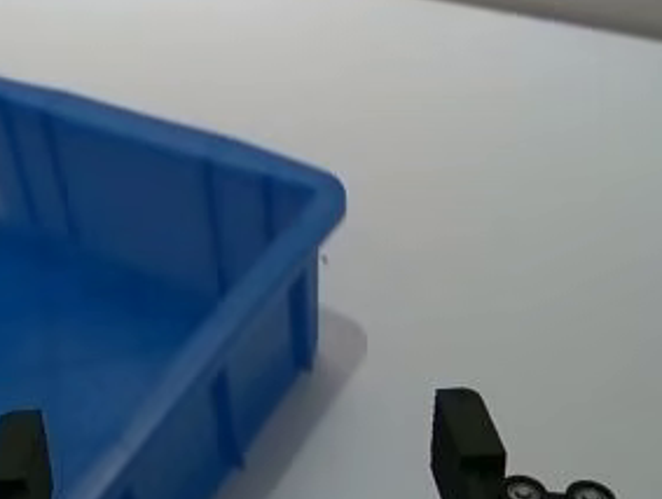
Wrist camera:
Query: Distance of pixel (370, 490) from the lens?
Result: Around 29.9 cm.
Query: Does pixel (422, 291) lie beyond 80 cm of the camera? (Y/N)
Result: N.
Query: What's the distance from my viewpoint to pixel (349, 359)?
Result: Around 34.0 cm.
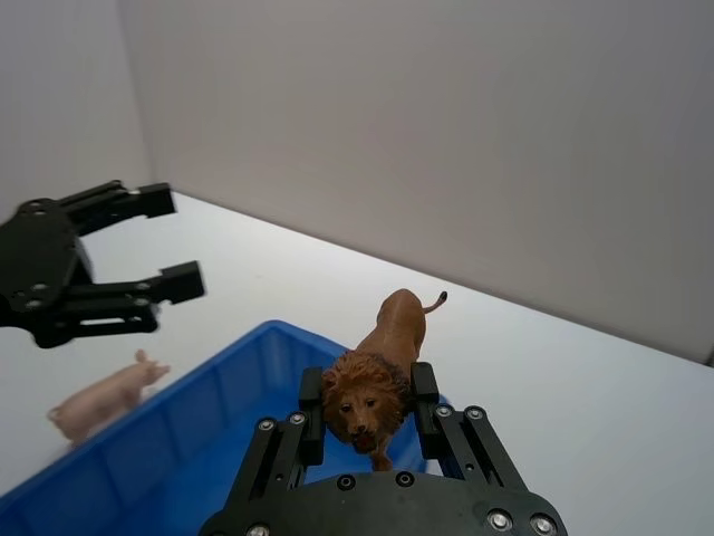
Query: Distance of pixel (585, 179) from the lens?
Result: Around 44.6 cm.
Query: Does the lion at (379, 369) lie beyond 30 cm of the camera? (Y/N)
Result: N.
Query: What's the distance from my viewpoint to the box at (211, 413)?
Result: Around 34.8 cm.
